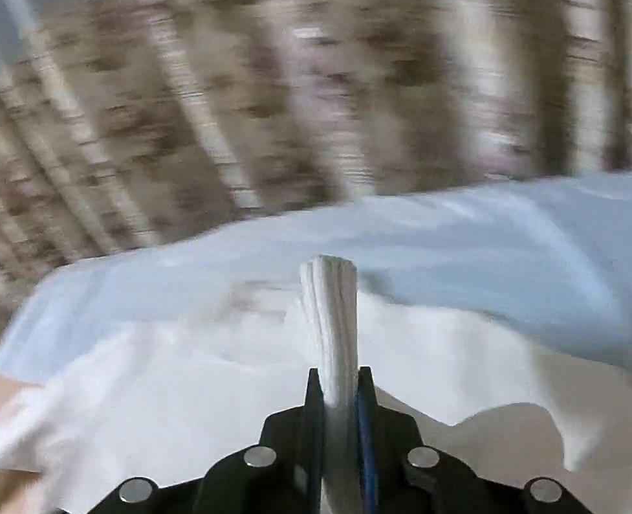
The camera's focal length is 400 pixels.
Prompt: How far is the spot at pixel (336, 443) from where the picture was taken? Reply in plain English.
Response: The distance between the lens and the spot at pixel (336, 443) is 95 millimeters.

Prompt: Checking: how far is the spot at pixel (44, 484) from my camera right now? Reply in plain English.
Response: The distance from the camera to the spot at pixel (44, 484) is 252 millimeters.

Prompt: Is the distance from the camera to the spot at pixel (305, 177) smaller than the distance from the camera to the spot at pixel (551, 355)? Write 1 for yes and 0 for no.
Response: 0

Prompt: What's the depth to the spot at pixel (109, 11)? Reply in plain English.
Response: The depth at the spot at pixel (109, 11) is 515 millimeters.

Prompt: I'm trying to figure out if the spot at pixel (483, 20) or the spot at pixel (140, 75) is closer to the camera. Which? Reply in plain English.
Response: In the comparison between the spot at pixel (483, 20) and the spot at pixel (140, 75), the closer to the camera is the spot at pixel (483, 20).

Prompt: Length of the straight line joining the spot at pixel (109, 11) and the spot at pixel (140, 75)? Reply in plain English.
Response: From the spot at pixel (109, 11) to the spot at pixel (140, 75) it is 135 millimeters.

